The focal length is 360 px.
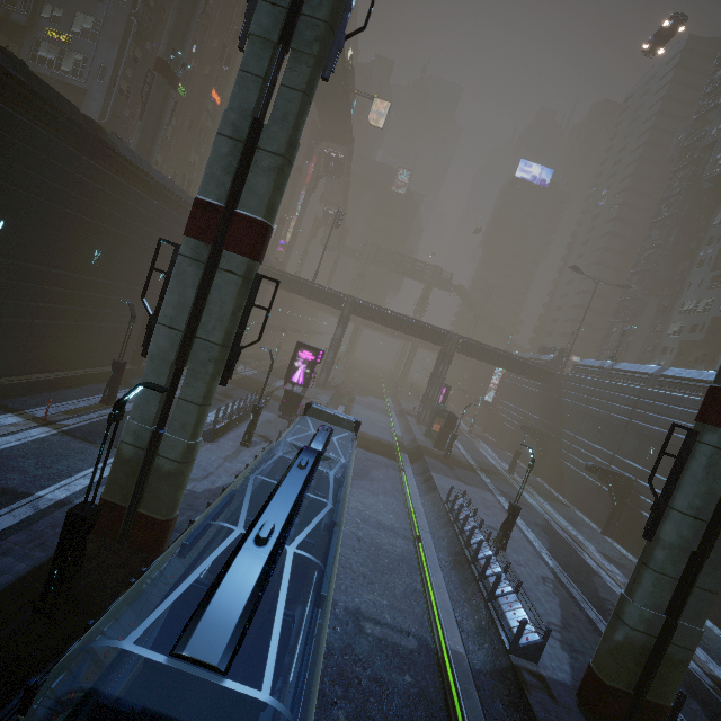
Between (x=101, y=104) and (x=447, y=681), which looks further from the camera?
(x=101, y=104)

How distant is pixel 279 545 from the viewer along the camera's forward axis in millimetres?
5039

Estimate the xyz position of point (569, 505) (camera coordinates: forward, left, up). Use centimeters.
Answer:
(3281, -1902, -1318)

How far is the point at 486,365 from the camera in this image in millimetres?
69375

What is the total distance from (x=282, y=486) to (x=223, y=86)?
5231cm

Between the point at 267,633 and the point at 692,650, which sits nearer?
the point at 267,633

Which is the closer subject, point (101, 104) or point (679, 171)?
point (101, 104)

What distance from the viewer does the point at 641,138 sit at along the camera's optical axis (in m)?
71.2

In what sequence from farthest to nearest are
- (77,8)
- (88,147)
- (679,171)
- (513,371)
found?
(679,171) → (513,371) → (77,8) → (88,147)

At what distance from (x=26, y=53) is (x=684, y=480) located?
49137 millimetres

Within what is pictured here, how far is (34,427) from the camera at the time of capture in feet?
49.2

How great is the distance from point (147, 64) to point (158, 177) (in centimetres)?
1790

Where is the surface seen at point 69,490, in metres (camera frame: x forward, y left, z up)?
(12.07, 9.75, -4.36)

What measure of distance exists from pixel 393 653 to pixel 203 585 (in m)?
9.68

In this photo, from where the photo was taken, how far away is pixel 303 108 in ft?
32.1

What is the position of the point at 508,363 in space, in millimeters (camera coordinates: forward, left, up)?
(43875, -18030, -343)

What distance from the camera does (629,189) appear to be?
2798 inches

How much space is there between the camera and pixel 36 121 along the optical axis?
16.0 m

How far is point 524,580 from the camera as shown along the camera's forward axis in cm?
1681

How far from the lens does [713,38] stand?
67750mm

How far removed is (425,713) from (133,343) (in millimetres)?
28281

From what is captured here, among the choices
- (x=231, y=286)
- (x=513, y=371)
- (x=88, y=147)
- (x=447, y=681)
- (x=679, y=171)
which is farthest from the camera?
(x=679, y=171)

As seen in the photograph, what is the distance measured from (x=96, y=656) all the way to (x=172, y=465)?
4346 millimetres
